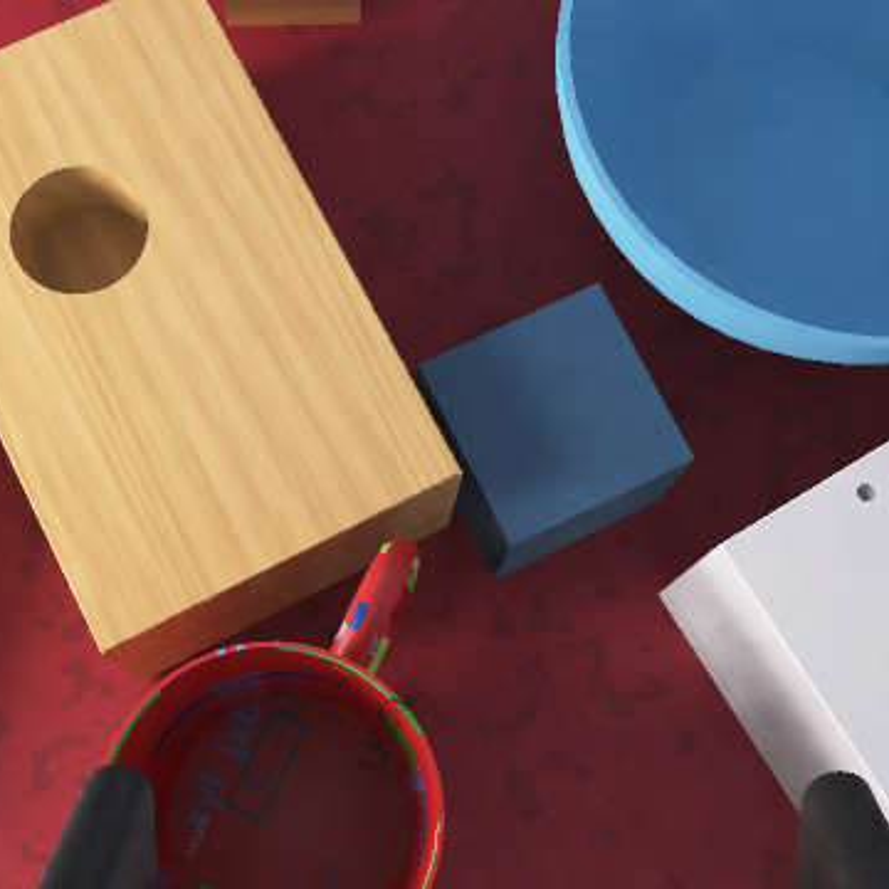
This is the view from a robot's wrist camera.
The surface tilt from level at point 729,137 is 0 degrees.
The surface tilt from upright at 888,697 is 90 degrees.
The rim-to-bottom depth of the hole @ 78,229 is 2.7 centimeters.
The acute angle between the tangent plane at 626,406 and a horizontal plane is 0 degrees.
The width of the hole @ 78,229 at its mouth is 3.6 centimeters.
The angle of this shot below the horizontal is 75 degrees.
